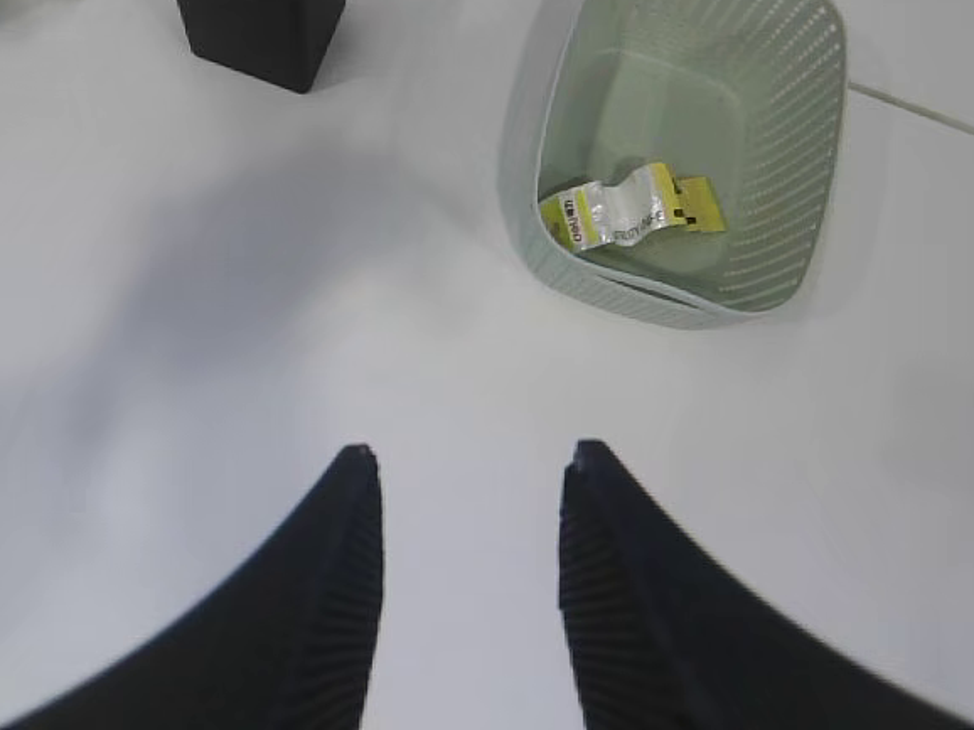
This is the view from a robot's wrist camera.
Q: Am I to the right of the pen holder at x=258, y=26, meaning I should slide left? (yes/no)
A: Yes
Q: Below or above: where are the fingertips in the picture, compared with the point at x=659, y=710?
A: The fingertips appear above the point at x=659, y=710 in the picture.
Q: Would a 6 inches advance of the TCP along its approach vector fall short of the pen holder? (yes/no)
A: Yes
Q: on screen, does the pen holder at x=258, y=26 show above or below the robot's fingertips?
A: The pen holder at x=258, y=26 appears above the robot's fingertips in the image.
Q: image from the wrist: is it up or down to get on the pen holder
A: In the picture, up.
